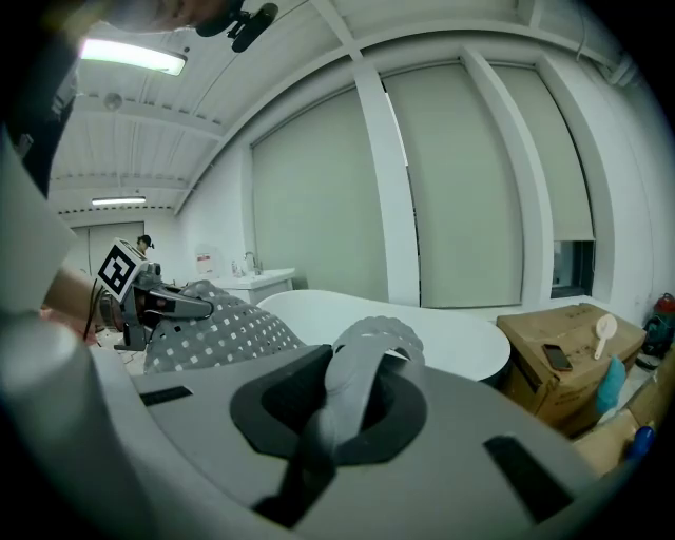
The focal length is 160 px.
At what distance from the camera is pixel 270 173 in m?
1.59

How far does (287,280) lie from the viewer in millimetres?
1345

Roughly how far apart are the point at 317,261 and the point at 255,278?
1.833 ft

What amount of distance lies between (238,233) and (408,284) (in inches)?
74.49

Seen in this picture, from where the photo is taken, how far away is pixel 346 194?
1.23 metres

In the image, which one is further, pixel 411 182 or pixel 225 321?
pixel 411 182

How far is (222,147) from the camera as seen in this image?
5.388ft

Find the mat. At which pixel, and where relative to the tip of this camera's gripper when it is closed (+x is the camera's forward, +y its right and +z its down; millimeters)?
(223,332), offset (125, -193, 61)

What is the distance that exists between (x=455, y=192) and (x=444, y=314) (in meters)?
0.82

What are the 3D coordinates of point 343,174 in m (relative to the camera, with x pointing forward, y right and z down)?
(1.220, 0.046, -0.777)

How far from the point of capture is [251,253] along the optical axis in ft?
5.63

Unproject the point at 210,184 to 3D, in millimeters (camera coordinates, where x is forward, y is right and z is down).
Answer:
(2065, -2132, -1399)

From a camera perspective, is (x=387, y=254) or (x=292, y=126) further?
(x=292, y=126)

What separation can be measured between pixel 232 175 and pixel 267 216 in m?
0.87

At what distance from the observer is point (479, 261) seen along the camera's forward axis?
0.88m

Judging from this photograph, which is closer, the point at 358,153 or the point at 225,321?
the point at 225,321

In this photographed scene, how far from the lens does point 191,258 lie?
2.79 m

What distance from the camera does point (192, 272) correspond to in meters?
2.86
